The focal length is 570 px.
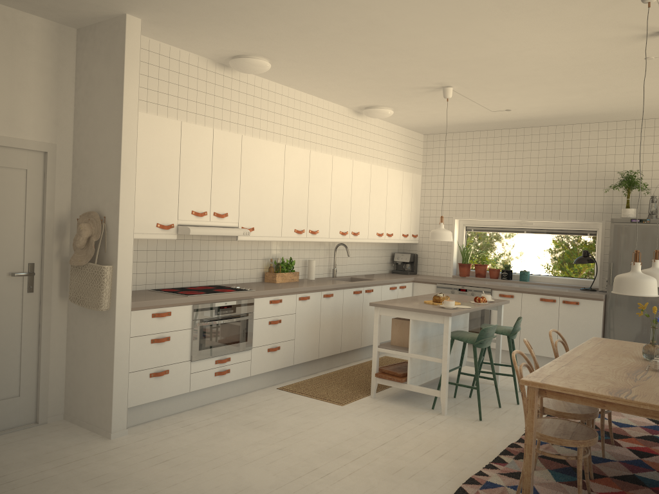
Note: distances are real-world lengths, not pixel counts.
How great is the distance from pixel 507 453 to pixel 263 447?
1.67m

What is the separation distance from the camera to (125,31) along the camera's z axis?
385cm

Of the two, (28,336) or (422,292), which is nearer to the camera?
(28,336)

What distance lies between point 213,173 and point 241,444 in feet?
7.38

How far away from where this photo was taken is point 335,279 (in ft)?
22.3

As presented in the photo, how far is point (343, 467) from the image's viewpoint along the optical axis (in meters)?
3.62

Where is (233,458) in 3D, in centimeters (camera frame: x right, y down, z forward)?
(-62, 139, 368)

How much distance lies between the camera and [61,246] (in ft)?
13.8

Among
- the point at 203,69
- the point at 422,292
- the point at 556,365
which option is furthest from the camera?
the point at 422,292

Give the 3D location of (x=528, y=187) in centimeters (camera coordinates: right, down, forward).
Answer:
(249, -69, 716)

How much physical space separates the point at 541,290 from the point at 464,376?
137 cm

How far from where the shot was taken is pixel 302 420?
4459 millimetres

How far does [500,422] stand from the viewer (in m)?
4.64

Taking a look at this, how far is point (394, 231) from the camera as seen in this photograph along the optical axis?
24.5 ft

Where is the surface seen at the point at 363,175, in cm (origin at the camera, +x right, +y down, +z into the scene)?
(41, -80, 682)

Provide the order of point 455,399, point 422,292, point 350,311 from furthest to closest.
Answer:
point 422,292, point 350,311, point 455,399

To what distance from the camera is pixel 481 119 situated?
6801 mm

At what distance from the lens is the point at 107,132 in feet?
13.0

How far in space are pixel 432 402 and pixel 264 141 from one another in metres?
2.85

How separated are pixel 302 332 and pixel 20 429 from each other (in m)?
2.54

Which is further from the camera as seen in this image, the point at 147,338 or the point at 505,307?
the point at 505,307

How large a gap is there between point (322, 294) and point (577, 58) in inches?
124

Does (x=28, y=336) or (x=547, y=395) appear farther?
(x=28, y=336)
